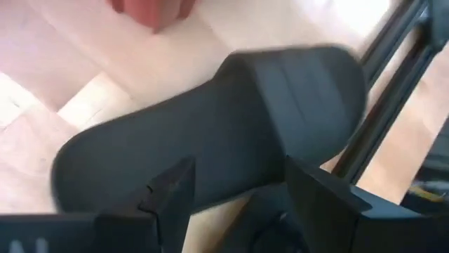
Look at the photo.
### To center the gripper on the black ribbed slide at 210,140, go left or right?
left

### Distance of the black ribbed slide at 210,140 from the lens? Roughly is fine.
7 inches

